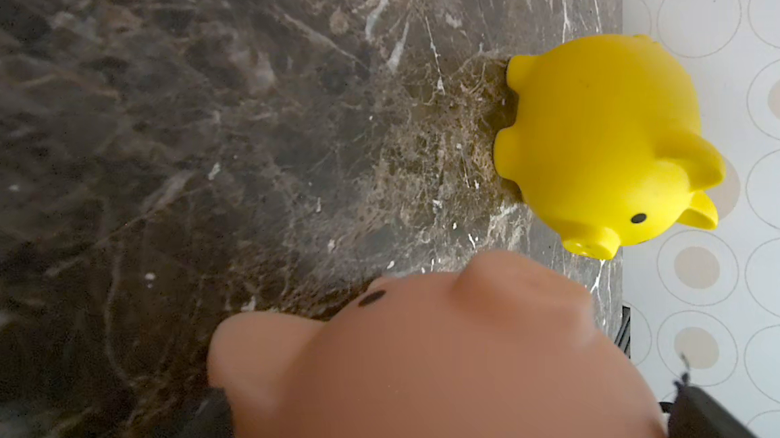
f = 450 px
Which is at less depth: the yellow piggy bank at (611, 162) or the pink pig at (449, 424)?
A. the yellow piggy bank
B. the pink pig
B
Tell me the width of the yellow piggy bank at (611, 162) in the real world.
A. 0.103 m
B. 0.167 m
A
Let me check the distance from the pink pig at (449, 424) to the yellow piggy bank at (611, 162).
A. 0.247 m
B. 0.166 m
B
